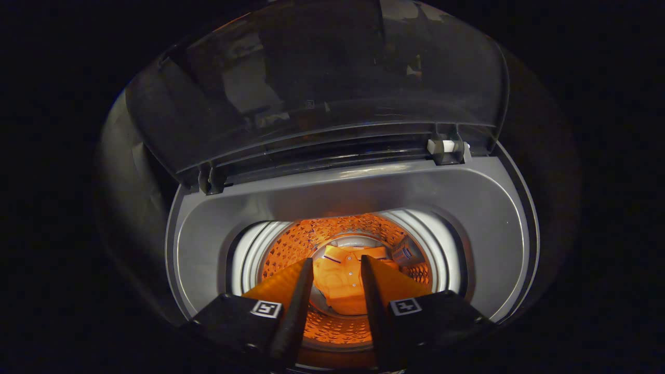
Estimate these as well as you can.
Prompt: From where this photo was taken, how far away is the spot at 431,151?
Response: 12.2 cm

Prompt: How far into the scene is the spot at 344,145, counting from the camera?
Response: 13.0 cm

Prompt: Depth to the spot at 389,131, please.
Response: 11.7 cm

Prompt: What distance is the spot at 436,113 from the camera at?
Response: 9.7 cm

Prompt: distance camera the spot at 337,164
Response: 13.3 cm

